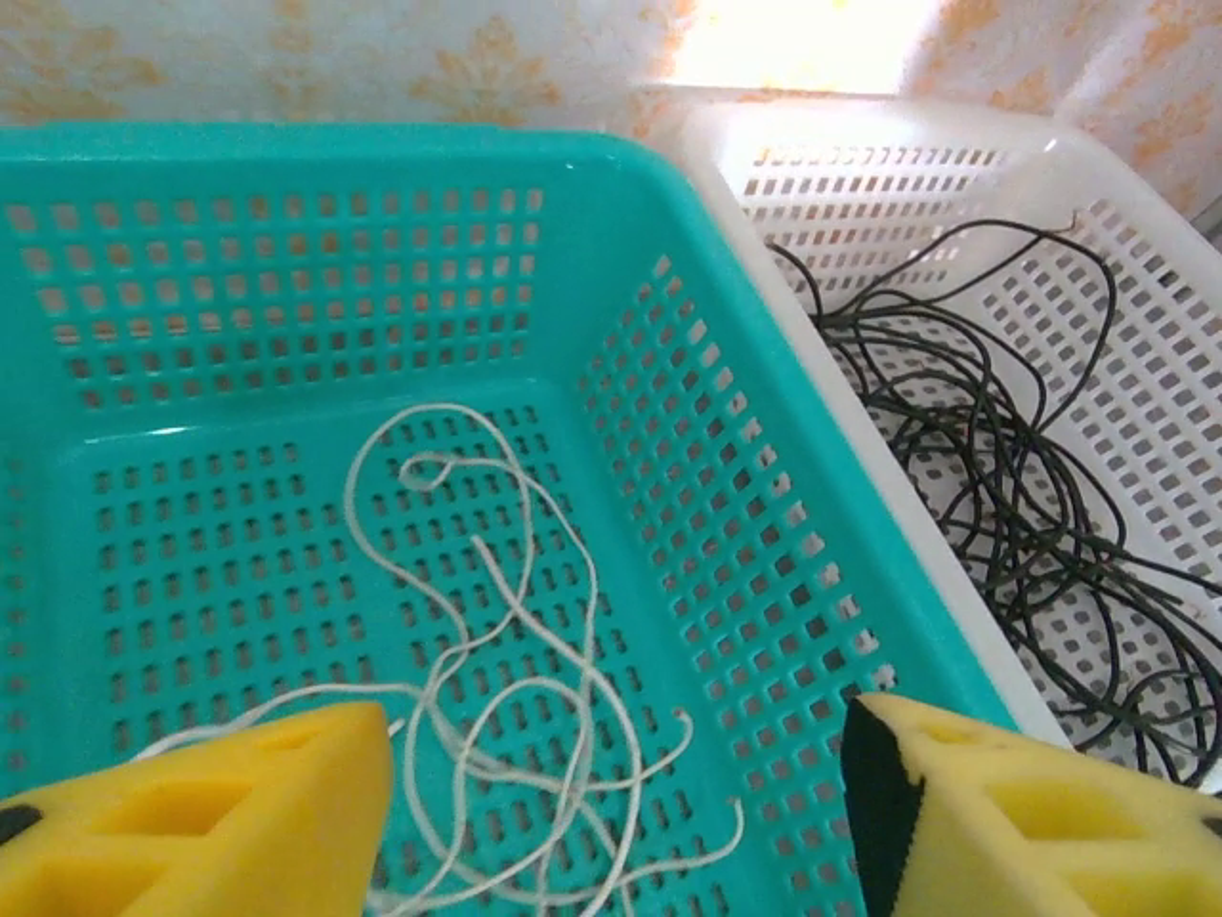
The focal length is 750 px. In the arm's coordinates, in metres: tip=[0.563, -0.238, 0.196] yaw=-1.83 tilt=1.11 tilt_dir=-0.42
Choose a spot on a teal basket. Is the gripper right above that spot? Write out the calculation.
Teal basket: at (308, 247)
Where the gripper would land: (449, 890)
Offset right in the picture ≈ -0.079 m
Offset up in the picture ≈ 0.183 m
Picture right, in the arm's axes = (cos(yaw), sin(yaw)) = (cos(-1.83), sin(-1.83)) = (-0.256, -0.967)
Picture up, in the arm's axes = (-sin(yaw), cos(yaw)) = (0.967, -0.256)
Move = offset right × picture right + offset up × picture up = -0.079 × (-0.256, -0.967) + 0.183 × (0.967, -0.256) = (0.197, 0.030) m
New position = tip + move = (0.563, -0.238) + (0.197, 0.030) = (0.760, -0.208) m
Length of the move = √(0.197² + 0.030²) = 0.199 m
Lined up (within 0.02 m)? 0.199 ≥ 0.02, so no
